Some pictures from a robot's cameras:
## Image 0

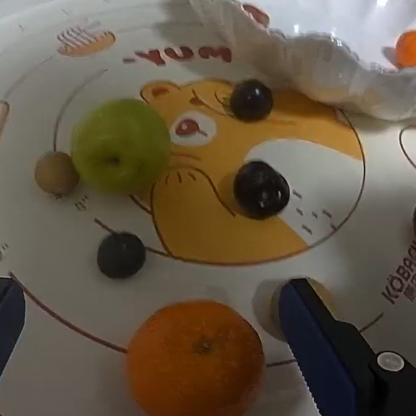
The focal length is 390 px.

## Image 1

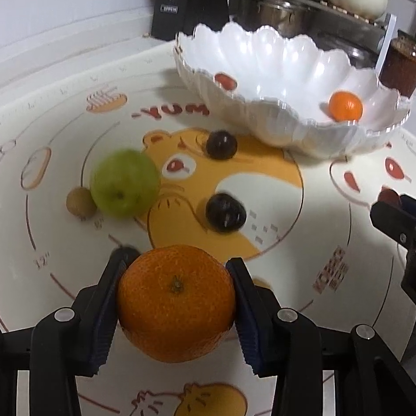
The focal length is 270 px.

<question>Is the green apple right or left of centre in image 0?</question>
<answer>Left</answer>
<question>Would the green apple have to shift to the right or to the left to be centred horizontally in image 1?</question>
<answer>Right</answer>
